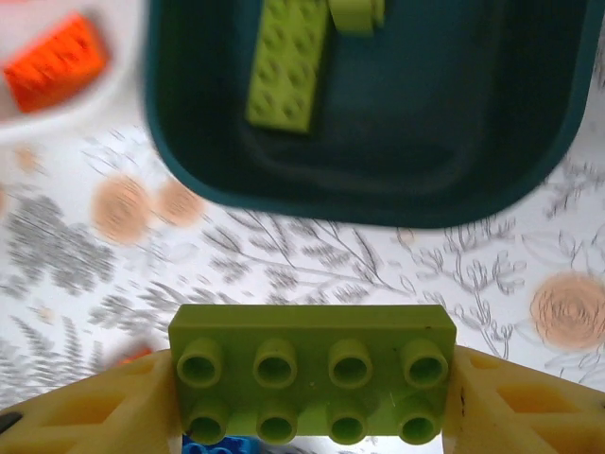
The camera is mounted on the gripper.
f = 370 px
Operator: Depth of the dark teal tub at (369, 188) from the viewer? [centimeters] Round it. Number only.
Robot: 19
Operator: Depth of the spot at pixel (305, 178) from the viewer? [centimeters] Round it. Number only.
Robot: 20
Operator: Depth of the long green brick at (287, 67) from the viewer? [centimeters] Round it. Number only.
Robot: 18
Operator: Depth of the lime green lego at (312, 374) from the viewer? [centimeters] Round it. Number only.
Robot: 8
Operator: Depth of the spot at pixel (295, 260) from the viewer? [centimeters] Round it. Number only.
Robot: 21
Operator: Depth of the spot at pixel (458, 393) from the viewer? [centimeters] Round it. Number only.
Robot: 8
